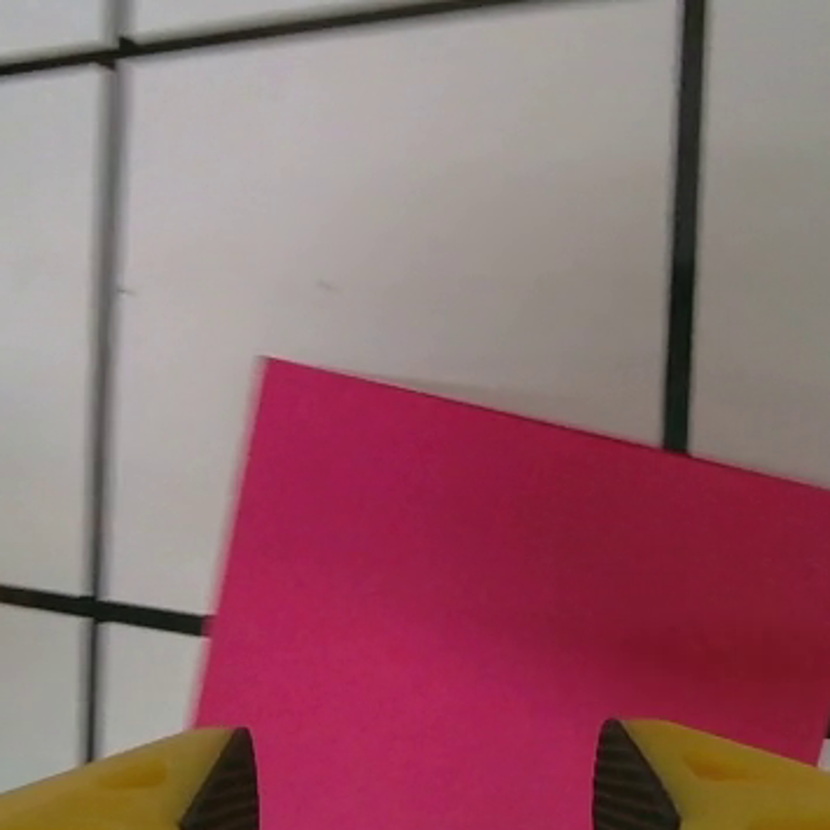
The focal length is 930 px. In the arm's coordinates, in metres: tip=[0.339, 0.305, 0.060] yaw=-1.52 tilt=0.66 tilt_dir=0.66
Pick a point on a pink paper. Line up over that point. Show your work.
Pink paper: pixel (461, 583)
Where the gripper would land: (549, 684)
Offset right in the picture: about -0.012 m
Offset up in the picture: about 0.014 m
Picture right, in the arm's axes = (cos(yaw), sin(yaw)) = (cos(-1.52), sin(-1.52)) = (0.051, -0.999)
Picture up, in the arm's axes = (-sin(yaw), cos(yaw)) = (0.999, 0.051)
Move = offset right * picture right + offset up * picture up = -0.012 * (0.051, -0.999) + 0.014 * (0.999, 0.051) = (0.013, 0.013) m
New position = tip + move = (0.339, 0.305) + (0.013, 0.013) = (0.352, 0.318) m
Length of the move = sqrt(0.013^2 + 0.013^2) = 0.018 m
Lined up before moving (within 0.02 m)? 0.018 < 0.02, so yes
